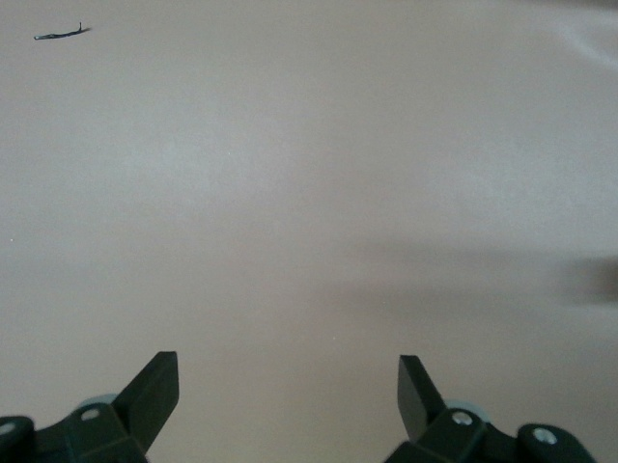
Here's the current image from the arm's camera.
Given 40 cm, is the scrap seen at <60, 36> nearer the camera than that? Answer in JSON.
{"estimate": false}
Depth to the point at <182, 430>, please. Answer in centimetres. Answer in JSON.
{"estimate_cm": 64.6}
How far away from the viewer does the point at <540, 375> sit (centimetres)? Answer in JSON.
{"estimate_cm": 64.2}
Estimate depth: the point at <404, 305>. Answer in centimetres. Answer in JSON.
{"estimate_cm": 62.6}
